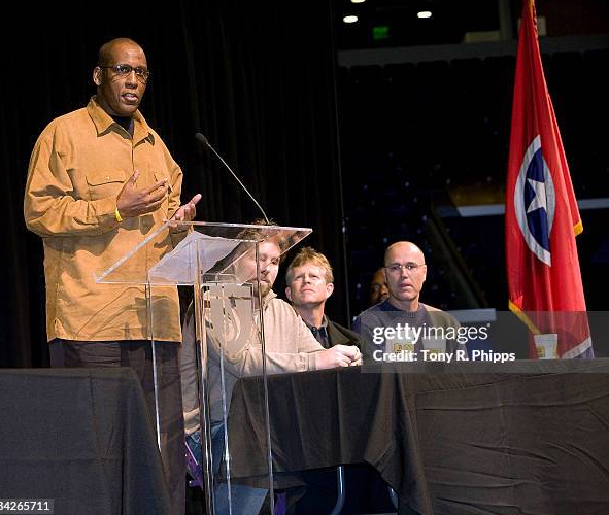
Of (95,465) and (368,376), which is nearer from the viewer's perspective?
(95,465)

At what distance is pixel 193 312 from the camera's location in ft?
12.7

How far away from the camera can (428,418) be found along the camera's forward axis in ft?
14.7

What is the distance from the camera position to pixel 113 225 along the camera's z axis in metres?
4.82

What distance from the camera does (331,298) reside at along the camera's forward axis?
28.7 ft

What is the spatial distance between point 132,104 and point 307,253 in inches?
68.8

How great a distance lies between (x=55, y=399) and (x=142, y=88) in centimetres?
218

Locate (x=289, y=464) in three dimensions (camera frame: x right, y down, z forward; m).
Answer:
(-0.04, 0.52, 4.45)

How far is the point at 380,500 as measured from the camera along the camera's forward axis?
16.5 feet

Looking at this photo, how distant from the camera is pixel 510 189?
7.79 meters

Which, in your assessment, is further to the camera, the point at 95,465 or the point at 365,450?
the point at 365,450

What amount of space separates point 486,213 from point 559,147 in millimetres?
7226

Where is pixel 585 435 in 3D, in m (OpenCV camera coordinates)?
(0.72, 0.45, 4.52)

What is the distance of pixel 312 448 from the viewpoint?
4445mm

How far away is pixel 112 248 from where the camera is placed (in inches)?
195

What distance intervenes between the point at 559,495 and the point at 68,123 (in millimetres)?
1775

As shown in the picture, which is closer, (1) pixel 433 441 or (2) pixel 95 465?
(2) pixel 95 465

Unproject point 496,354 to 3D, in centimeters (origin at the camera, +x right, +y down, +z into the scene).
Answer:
(49, 25, 455)

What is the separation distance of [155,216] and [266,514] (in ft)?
5.21

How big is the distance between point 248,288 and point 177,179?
66.7 inches

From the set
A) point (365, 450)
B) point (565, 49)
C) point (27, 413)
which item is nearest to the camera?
point (27, 413)

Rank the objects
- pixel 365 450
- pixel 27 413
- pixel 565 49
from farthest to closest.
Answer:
pixel 565 49 → pixel 365 450 → pixel 27 413

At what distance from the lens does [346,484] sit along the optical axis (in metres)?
5.06
